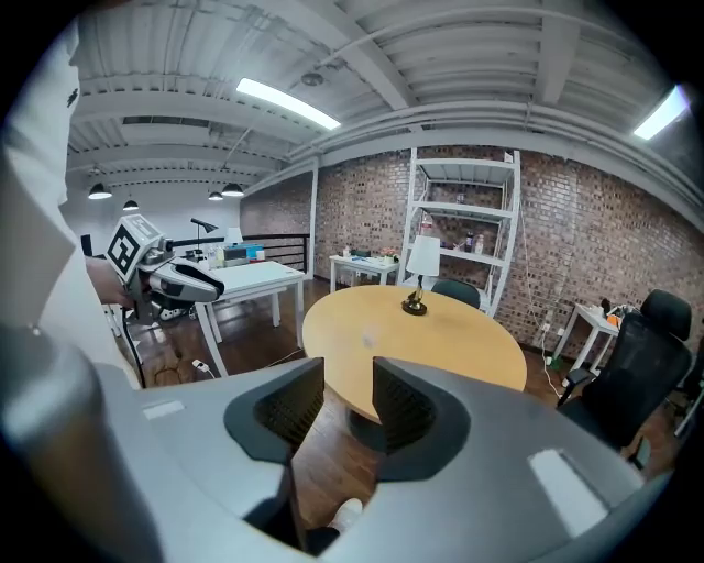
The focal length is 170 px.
**Question:** what depth is point (484, 323) at
Answer in m.
**Answer:** 0.70 meters

**Question:** what depth is point (232, 338) at
Answer in m.
**Answer:** 1.48 meters

**Question:** what depth is point (486, 178) at
Answer in m.
**Answer:** 1.33 meters

